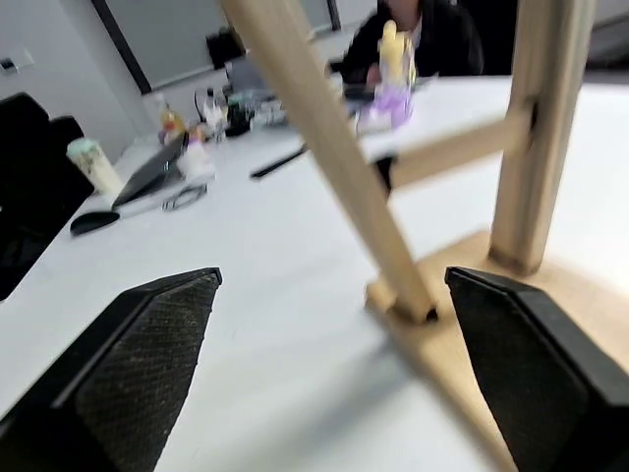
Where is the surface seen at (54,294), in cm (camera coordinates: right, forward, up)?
(-42.2, 46.5, -6.1)

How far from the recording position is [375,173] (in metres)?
0.149

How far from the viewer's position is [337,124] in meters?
0.130

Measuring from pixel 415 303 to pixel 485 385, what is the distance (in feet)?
0.433

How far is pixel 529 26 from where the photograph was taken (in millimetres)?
163

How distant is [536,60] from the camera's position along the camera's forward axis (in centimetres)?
16.7

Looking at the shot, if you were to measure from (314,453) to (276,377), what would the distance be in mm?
68

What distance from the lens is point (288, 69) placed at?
11.7 cm

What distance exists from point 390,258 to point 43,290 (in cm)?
58.9

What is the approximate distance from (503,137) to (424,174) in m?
0.058

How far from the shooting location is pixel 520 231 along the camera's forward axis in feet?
0.724

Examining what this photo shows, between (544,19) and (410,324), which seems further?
(410,324)

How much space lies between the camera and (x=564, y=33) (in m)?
0.153

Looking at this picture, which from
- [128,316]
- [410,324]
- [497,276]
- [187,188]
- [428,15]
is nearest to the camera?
[128,316]

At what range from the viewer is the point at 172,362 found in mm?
70

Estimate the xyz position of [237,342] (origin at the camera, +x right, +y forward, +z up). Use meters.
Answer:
(-0.084, 0.288, -0.085)

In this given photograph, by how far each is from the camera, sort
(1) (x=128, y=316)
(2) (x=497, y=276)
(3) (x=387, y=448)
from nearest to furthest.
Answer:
(1) (x=128, y=316)
(2) (x=497, y=276)
(3) (x=387, y=448)

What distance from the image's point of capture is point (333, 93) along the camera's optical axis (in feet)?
0.414

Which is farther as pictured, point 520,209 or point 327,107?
point 520,209

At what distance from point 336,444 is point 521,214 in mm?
204

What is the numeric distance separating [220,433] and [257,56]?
0.238 meters

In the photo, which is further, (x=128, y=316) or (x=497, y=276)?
(x=497, y=276)

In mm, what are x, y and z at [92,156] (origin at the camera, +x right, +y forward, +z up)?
(-637, 822, 271)
